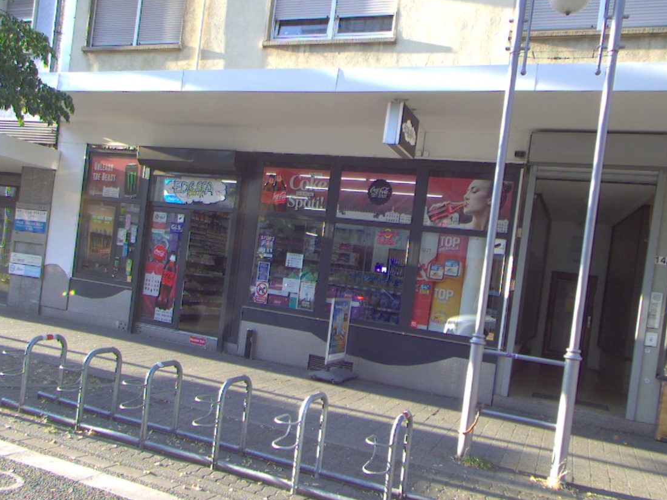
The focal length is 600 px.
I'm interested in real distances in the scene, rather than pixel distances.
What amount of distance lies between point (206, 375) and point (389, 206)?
3547 mm

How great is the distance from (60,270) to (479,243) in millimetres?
7891

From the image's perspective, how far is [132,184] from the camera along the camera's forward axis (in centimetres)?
1093

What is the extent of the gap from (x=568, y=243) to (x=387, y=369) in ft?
21.2

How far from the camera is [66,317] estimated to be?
37.0 feet

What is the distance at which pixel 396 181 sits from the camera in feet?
29.5

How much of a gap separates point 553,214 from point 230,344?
278 inches

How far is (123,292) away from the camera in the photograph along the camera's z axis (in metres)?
10.8

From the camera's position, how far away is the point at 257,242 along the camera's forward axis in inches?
390

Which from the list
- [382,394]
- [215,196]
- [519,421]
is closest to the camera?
[519,421]

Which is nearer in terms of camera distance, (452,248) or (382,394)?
(382,394)

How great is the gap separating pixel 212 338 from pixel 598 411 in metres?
6.00

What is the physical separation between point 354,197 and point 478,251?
2.05 meters

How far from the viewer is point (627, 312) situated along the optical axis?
34.3 feet

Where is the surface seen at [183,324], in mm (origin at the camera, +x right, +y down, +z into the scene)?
(-2982, 1424, 11750)

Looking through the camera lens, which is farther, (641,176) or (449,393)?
(449,393)

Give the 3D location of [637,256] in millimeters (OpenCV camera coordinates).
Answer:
(5052, 118, 9986)

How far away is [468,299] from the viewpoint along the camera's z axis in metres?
8.50

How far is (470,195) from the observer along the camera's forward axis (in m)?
8.54

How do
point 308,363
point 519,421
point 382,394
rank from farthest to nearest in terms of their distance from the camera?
1. point 308,363
2. point 382,394
3. point 519,421

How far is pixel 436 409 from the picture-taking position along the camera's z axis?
25.1 feet

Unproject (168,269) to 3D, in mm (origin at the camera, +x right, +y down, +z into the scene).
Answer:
(-2919, 348, 10506)

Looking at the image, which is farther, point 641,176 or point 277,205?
point 277,205
